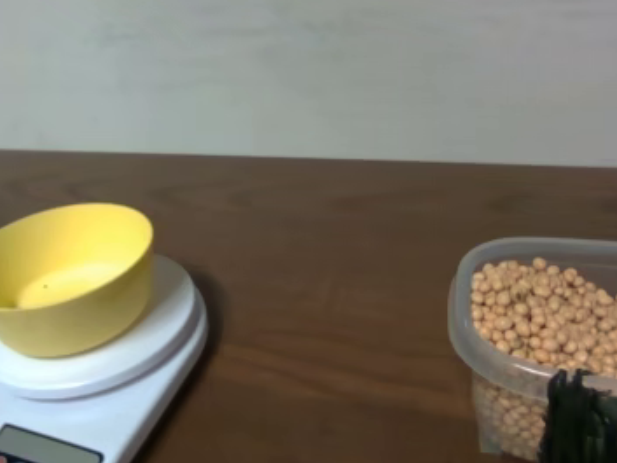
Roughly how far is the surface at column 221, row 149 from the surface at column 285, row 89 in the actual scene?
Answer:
109 millimetres.
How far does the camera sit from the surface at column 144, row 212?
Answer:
549 millimetres.
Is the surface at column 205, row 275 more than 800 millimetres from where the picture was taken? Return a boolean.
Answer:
False
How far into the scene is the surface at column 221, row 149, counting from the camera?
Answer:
659 millimetres.
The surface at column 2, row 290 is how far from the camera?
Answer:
336 millimetres.
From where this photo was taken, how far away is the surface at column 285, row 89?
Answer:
603 millimetres.
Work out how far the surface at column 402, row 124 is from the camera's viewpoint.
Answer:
593 millimetres.
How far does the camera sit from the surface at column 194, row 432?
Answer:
308 millimetres.
